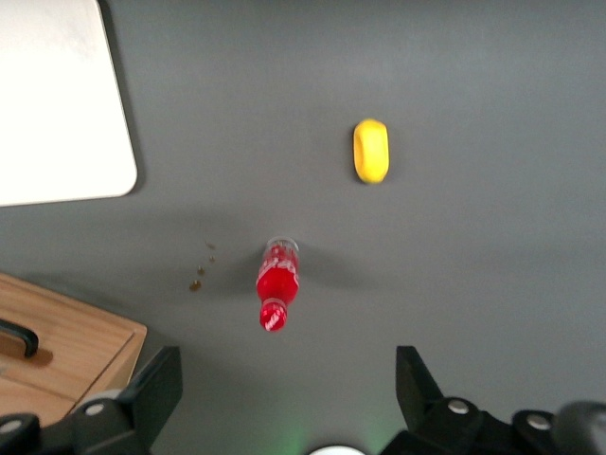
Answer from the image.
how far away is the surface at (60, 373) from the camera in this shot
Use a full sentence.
From the lens, the surface at (60, 373) is about 44.4 cm away.
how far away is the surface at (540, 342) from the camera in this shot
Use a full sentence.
From the lens, the surface at (540, 342) is about 61.1 cm away.
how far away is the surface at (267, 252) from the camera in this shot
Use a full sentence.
From the lens, the surface at (267, 252) is about 50.4 cm away.
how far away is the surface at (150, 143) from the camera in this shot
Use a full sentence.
From the lens, the surface at (150, 143) is about 49.7 cm away.
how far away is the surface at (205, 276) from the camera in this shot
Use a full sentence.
From the lens, the surface at (205, 276) is about 56.0 cm away.
